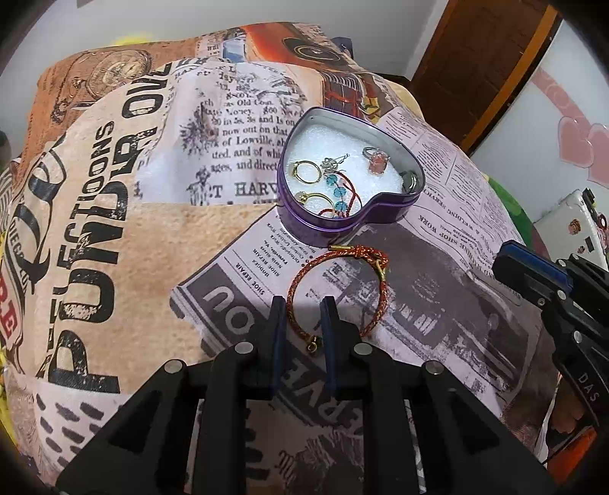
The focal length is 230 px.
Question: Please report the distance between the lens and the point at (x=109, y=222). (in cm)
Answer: Approximately 10.2 centimeters.

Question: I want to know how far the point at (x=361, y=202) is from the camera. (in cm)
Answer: Approximately 13.9 centimeters.

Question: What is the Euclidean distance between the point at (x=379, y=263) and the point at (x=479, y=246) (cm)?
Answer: Approximately 10.2 centimeters.

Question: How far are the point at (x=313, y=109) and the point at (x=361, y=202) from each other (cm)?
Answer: Approximately 8.2 centimeters.

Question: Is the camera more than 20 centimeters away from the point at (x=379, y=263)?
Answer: No.

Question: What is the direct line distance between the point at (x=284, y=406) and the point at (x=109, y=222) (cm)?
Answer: Approximately 14.0 centimeters.

